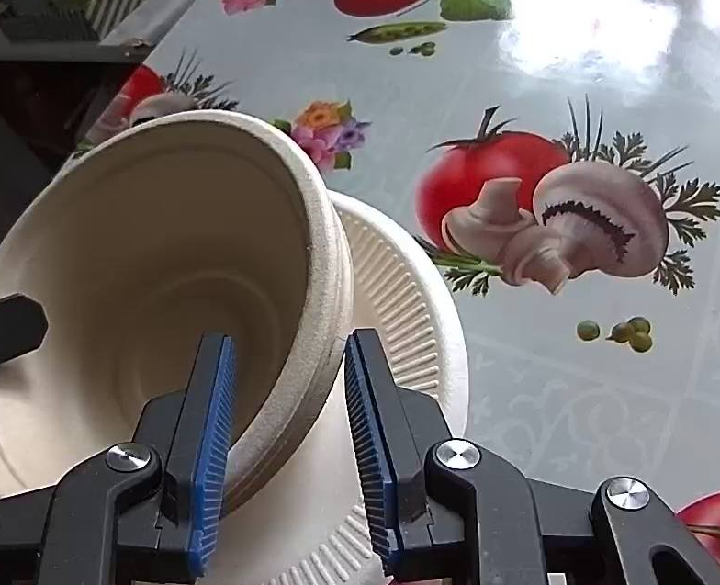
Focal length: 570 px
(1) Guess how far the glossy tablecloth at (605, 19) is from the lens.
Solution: About 24.3 cm from the camera.
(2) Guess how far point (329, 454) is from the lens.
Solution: About 16.8 cm from the camera.
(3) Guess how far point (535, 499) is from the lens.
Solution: About 7.9 cm from the camera.
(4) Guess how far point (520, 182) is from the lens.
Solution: About 21.3 cm from the camera.
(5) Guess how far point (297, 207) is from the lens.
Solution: About 14.0 cm from the camera.
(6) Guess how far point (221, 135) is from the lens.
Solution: About 15.7 cm from the camera.
